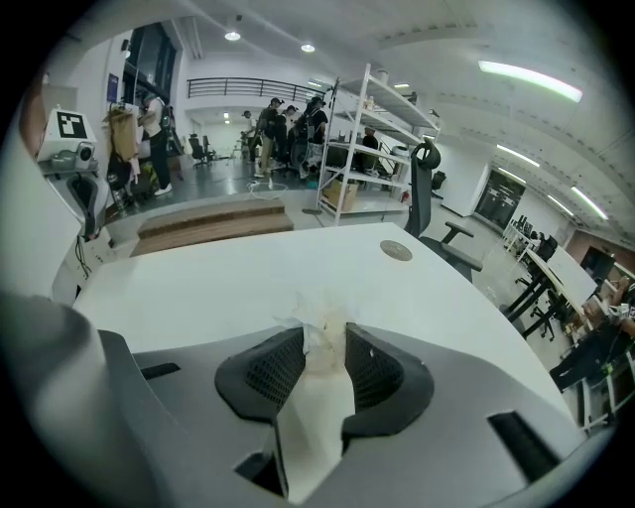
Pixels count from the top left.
Prompt: Could you estimate how far pixel <253, 253> is from the camera, in m? Leave out the unit.
Response: 0.18

Prompt: Distance, pixel <346, 133> to pixel <253, 253>, in m? Leave out the unit.
Response: 2.13

Prompt: How far is pixel <260, 351> from me, looking through this camera, in m? Leave out the unit.
Response: 0.07

Prompt: I'd like the distance from the camera to pixel <278, 142>. Report lengths in m. Leave out the unit.
Response: 2.54

Prompt: If I'm looking through this camera, how far away is pixel <346, 133>, in m? Leave out the unit.
Response: 1.61

Prompt: Tell me how far into the scene pixel <312, 129> sits, measured from the camera. Report lengths in m. Leave out the unit.
Response: 2.08

Prompt: Tell me how far into the scene pixel <240, 296> sits, measured from the camera. Report lengths in m. Leave out the unit.
Response: 0.13

Prompt: Not the pixel distance, the real one: how far is pixel <240, 296> from pixel <260, 351>, in m? Leave out the unit.
Response: 0.08

